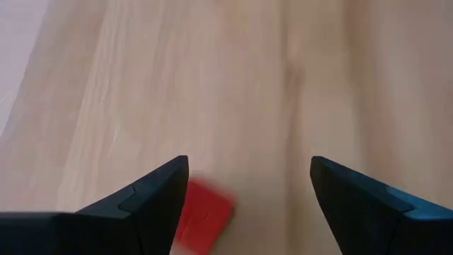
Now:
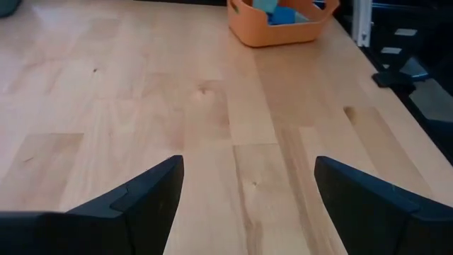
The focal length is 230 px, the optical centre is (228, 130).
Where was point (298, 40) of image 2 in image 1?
out of view
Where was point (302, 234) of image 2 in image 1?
[347, 95]
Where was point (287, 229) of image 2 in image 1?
[329, 89]
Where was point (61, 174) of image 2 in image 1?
[96, 17]
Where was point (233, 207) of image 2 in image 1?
[271, 61]
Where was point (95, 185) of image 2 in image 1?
[129, 30]
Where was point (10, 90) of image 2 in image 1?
out of view
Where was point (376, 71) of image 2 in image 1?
out of view
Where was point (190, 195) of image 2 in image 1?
[225, 46]
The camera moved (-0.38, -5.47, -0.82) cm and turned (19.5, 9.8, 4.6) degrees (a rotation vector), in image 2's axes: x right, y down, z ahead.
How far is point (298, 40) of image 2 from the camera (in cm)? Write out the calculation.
In image 1: out of view, so can't triangulate
Depth by eye: about 35.6 cm
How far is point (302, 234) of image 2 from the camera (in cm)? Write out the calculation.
In image 1: (347, 95)
Lens distortion: small
Without the rotation = (347, 95) rotated by (-19.5, -9.8, -4.6) degrees = (301, 166)
Parallax in y = 166 - 234 = -68 px
Pixels from centre = 166 - 130 = 36 px
Depth = (focal length * move down - pixels from centre * move ahead) / parallax = (230 * (-5.47) - 36 * (-0.82)) / (-68) = (-1258.1 - (-29.52)) / (-68) = -1228.58 / (-68) = 18.1 cm
